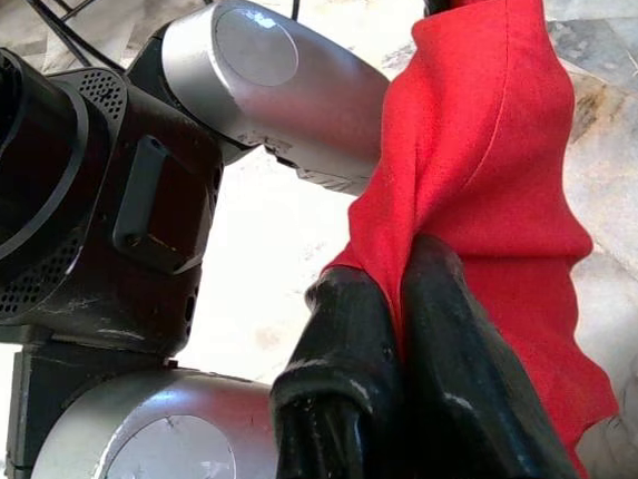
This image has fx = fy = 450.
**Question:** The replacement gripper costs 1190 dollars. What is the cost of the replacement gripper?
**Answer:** The replacement gripper costs 1190 dollars.

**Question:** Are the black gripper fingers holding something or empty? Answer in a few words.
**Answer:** Holding something

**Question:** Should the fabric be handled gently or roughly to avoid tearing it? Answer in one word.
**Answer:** Gently

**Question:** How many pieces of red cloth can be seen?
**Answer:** There is one piece of red cloth.

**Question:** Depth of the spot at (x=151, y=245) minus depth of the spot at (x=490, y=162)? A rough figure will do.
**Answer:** It's 4 inches farther away.

